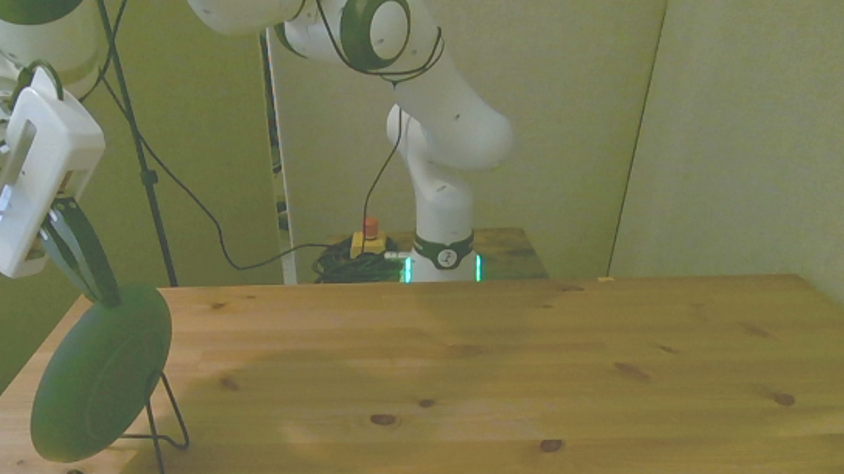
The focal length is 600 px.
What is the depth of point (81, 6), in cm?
52.9
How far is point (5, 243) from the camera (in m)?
0.570
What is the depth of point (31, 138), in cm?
50.3
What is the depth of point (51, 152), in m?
0.490
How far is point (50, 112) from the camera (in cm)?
47.7
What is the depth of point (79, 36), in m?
0.556
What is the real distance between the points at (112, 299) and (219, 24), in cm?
37.0
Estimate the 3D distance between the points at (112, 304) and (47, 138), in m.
0.145
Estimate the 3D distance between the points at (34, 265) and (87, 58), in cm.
21.1
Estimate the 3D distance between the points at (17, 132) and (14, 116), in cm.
1.2
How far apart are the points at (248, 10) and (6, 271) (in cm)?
39.2
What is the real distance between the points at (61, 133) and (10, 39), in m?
0.141
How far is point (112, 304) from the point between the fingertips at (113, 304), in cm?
0.2
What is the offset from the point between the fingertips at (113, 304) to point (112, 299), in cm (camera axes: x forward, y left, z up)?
-0.8, -0.2, 0.4
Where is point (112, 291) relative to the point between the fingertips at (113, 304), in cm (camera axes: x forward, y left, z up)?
-0.6, -0.1, 1.1
